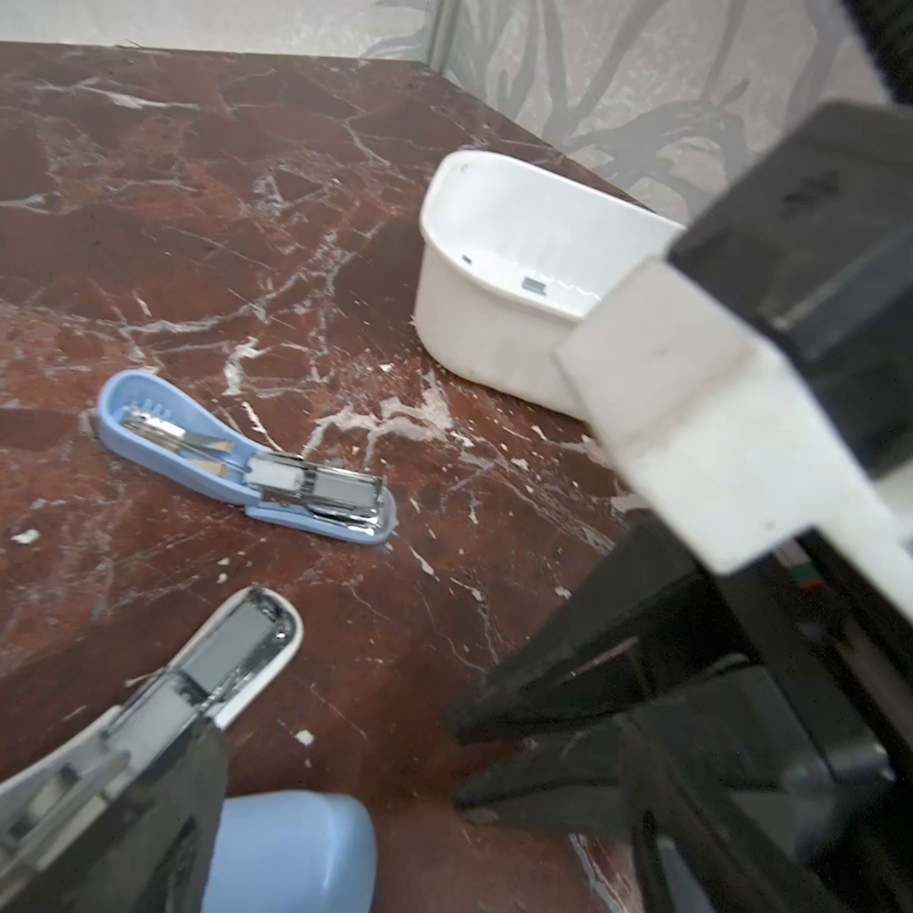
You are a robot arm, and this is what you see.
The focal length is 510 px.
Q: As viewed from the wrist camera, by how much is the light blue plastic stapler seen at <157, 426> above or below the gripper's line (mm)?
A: Up by 14 millimeters
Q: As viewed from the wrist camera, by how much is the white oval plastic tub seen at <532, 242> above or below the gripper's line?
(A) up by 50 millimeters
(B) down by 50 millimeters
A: A
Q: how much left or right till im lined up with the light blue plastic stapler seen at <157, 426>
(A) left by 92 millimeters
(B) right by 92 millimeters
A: A
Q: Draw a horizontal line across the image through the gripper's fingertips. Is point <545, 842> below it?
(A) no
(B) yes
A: B
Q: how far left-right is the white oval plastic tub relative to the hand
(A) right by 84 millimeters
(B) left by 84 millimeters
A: A
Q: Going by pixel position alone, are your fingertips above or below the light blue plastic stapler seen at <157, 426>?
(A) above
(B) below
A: B
